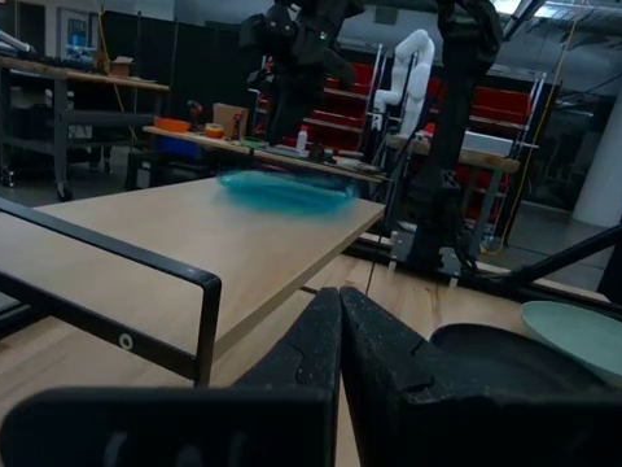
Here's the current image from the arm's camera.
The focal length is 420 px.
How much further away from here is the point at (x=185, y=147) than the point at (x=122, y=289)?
10.5ft
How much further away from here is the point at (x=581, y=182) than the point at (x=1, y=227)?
13.4ft
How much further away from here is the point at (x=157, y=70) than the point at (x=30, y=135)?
2.2ft
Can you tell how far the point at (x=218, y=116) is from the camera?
11.2ft
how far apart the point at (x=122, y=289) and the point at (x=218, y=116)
11.2ft
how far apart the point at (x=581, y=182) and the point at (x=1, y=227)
16.7ft
